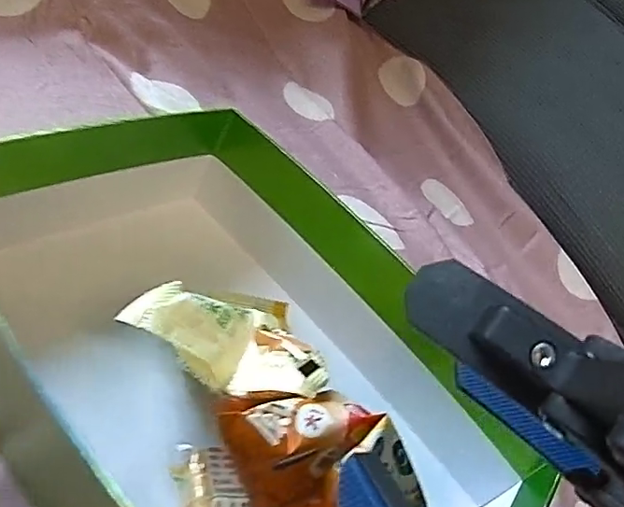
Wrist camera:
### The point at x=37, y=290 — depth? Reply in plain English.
The camera sees the point at x=37, y=290 at a depth of 0.258 metres.

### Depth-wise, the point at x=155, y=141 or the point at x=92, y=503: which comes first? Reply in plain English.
For the point at x=155, y=141 versus the point at x=92, y=503, closer to the camera is the point at x=92, y=503.

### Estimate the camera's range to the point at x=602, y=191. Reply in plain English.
The camera sees the point at x=602, y=191 at a depth of 0.658 metres.

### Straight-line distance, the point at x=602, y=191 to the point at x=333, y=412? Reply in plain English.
A string stretched from the point at x=602, y=191 to the point at x=333, y=412 would measure 0.596 metres.

